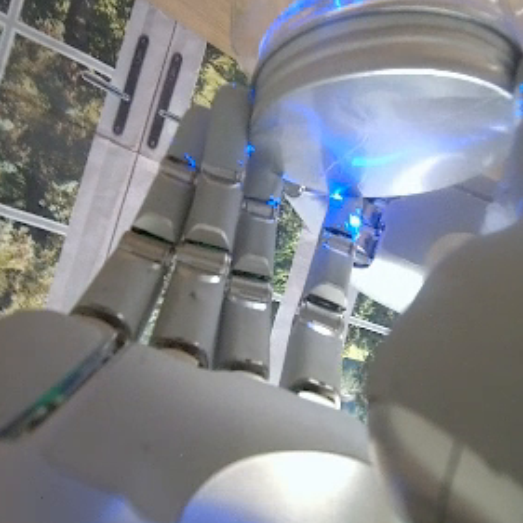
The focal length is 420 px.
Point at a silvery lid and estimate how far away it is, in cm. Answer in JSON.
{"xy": [382, 93], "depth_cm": 10.8}
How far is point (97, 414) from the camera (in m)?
0.062
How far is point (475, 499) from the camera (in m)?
0.049
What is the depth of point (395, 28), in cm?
10.2
